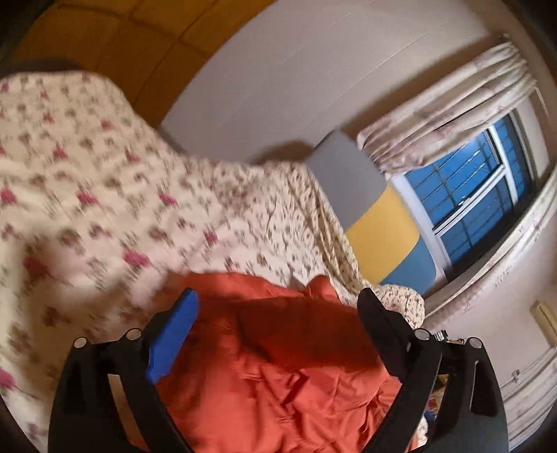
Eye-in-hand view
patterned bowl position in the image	not found
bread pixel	not in this picture
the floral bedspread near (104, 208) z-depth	19 centimetres
